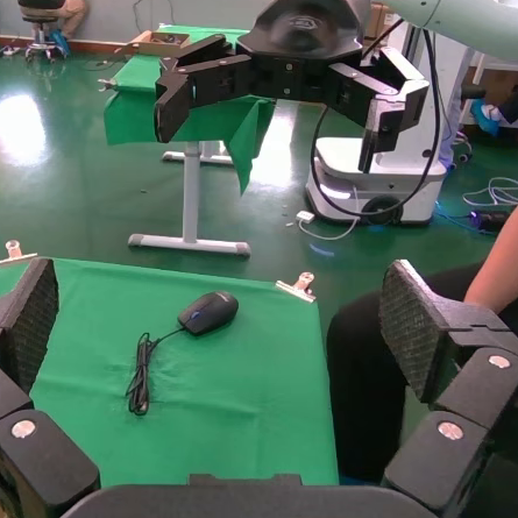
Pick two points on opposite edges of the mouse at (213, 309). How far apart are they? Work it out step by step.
Actual span ≈ 10.3 cm
Edge pixels: (183, 325), (235, 299)
Apparent span = √((235 - 183)² + (325 - 299)²) = 58 px
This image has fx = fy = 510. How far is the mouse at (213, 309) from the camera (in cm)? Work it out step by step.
Distance = focal length × actual span / apparent span = 510 × 10.3 / 58 = 90.6 cm
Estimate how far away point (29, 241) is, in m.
2.420
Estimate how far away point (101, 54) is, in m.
5.185
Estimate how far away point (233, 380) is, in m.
0.766
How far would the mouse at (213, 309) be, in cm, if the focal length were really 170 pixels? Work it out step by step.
Distance = focal length × actual span / apparent span = 170 × 10.3 / 58 = 30.2 cm
